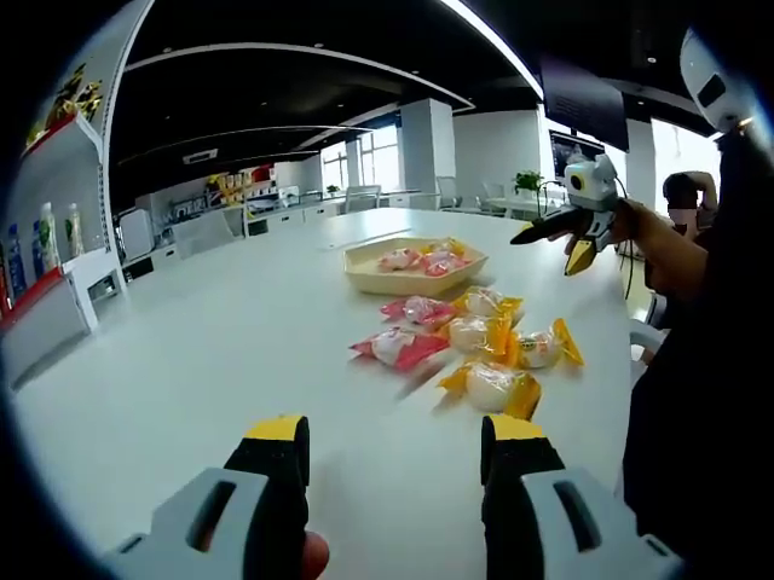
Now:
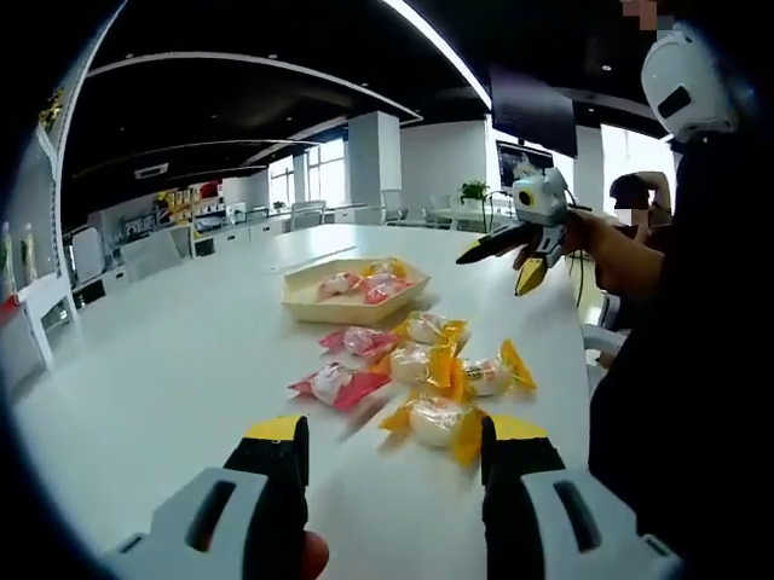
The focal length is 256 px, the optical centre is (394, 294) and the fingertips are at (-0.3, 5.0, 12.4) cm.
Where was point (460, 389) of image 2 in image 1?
[514, 358]
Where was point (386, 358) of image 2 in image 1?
[445, 326]
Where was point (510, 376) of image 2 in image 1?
[561, 350]
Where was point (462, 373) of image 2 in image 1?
[517, 344]
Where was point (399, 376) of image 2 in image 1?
[458, 342]
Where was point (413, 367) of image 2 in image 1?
[471, 334]
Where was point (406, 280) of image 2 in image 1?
[464, 259]
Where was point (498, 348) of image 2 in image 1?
[551, 325]
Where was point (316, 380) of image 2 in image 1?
[378, 340]
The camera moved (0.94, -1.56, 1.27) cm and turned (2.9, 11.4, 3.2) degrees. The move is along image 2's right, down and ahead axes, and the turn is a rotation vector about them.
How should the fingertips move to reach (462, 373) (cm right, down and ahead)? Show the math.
In image 1: (517, 344)
Lens distortion: small
With the camera's turn undone = (517, 344) rotated by (-2.9, -11.4, -3.2) degrees = (463, 348)
Shift in y = 348 - 373 = -25 px
Pixels from centre = 348 - 294 = 54 px
Depth = (focal length × move down - pixels from centre × move ahead) / shift = (256 × (-1.56) - 54 × 1.27) / (-25) = (-399.36 - 68.58) / (-25) = -467.94 / (-25) = 18.7 cm
Right of the camera ≈ 5.3 cm
Down from the camera ≈ 6.2 cm
From the fingertips = (right, down, depth) - fingertips = (5.3, 6.2, 18.7) - (-0.3, 5.0, 12.4) = (5.6, 1.2, 6.3) cm
Would closing now pinch that exact spot? no
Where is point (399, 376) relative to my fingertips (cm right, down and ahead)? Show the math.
In image 1: (458, 342)
Lens distortion: small
With the camera's turn undone = (458, 342) rotated by (-2.9, -11.4, -3.2) degrees = (409, 352)
Shift in y = 352 - 376 = -24 px
Pixels from centre = 352 - 294 = 58 px
Depth = (focal length × move down - pixels from centre × move ahead) / shift = (256 × (-1.56) - 58 × 1.27) / (-24) = (-399.36 - 73.66) / (-24) = -473.02 / (-24) = 19.7 cm
Right of the camera ≈ 0.4 cm
Down from the camera ≈ 6.6 cm
From the fingertips = (right, down, depth) - fingertips = (0.4, 6.6, 19.7) - (-0.3, 5.0, 12.4) = (0.7, 1.6, 7.3) cm
Would closing now pinch that exact spot? no
